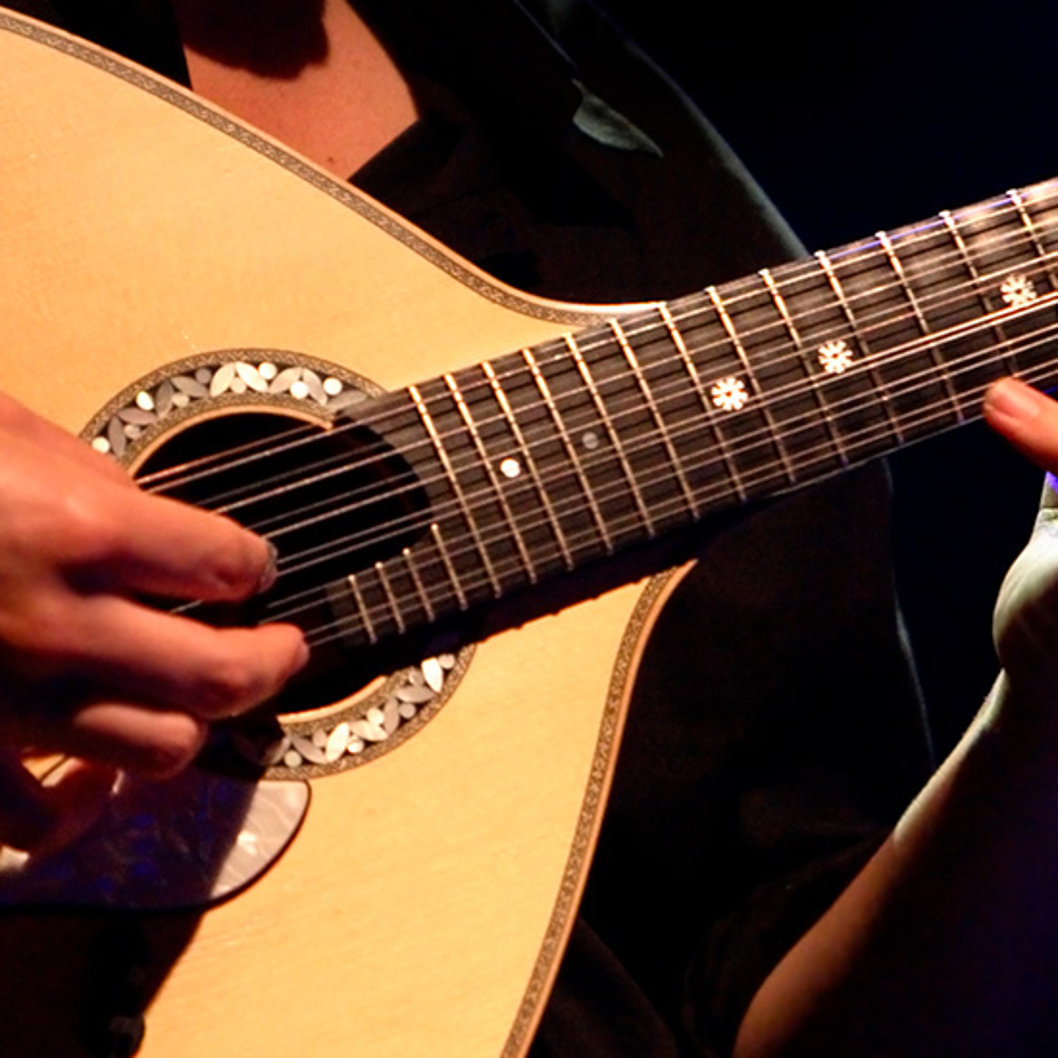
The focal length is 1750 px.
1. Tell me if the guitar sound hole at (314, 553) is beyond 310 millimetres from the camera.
Yes.
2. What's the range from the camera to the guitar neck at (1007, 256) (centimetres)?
43 centimetres from the camera.
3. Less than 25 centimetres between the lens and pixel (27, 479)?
No.
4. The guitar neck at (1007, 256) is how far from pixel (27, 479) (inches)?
About 9 inches apart.
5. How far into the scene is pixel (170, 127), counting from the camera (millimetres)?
It's 423 millimetres away.
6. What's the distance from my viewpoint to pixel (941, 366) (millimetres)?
Its depth is about 428 millimetres.
